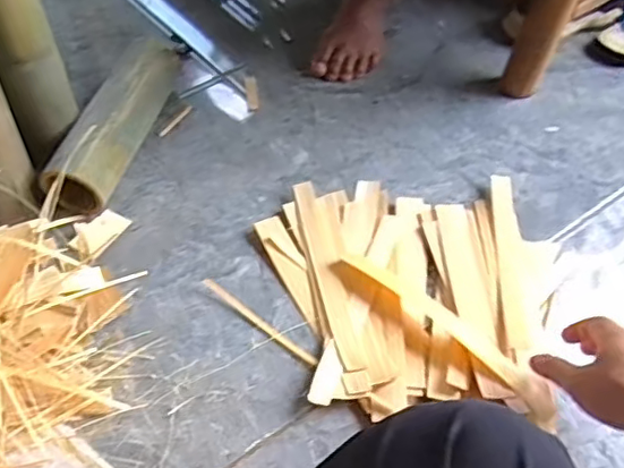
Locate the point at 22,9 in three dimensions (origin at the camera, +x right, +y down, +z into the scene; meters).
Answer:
(-0.329, -0.253, 0.709)

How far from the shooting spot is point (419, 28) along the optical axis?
3.702 feet

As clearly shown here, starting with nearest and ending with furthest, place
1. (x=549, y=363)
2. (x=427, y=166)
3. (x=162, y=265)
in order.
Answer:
(x=549, y=363) < (x=162, y=265) < (x=427, y=166)

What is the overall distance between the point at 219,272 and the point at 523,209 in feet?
1.289

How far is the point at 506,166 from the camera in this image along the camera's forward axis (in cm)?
91.8

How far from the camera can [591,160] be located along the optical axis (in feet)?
3.095

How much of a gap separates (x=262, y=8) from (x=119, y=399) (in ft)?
4.312

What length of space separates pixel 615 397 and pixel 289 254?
37.4 centimetres

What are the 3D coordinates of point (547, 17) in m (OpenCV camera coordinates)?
(0.296, -0.276, 0.939)

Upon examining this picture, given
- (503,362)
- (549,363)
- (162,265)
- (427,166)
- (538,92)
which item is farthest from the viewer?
(538,92)

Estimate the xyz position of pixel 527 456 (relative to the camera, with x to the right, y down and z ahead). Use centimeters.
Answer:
(12.5, 13.3, 39.8)

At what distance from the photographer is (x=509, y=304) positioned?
0.741 m

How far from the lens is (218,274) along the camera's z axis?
76.2 centimetres

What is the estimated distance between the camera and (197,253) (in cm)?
78.0

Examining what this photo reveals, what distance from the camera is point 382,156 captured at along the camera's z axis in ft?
2.994

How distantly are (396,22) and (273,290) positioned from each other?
0.591 m

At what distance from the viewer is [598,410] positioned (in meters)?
0.548

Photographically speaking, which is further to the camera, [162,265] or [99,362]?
[162,265]

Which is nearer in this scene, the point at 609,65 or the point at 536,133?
the point at 536,133

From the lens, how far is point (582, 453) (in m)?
0.665

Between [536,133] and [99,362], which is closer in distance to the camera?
[99,362]

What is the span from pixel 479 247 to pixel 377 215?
123mm

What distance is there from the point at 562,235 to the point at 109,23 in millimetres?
754
